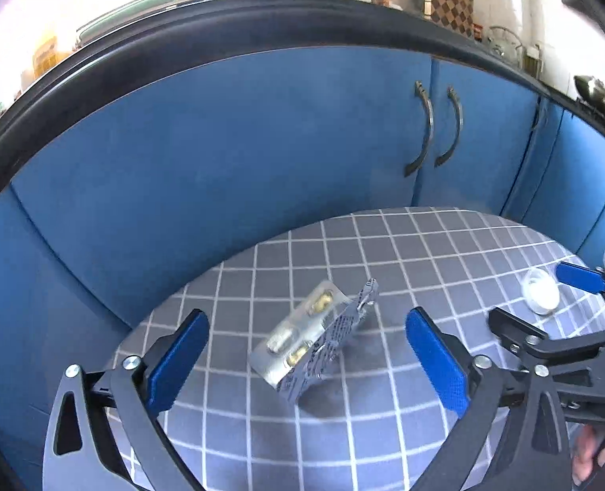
Q1. Which is nearest the camera out of the surface at 335,155 and the surface at 167,59? Tell me briefly.
A1. It looks like the surface at 167,59 is nearer.

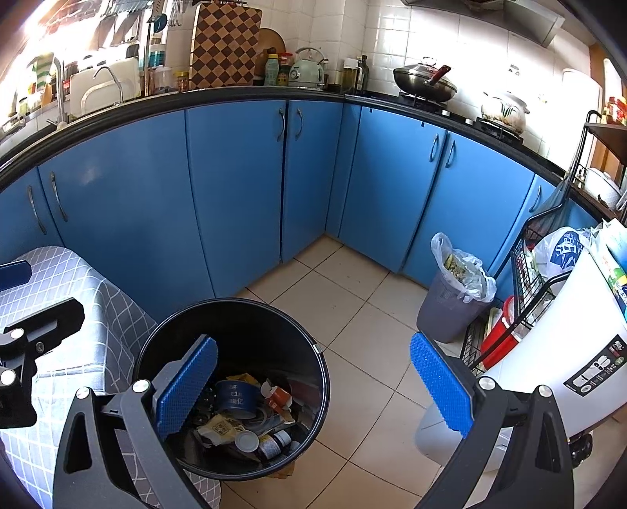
Q2. Which is nearest the camera out of the surface at 376,318 and the surface at 128,156? Tell me briefly.
A2. It looks like the surface at 128,156 is nearer.

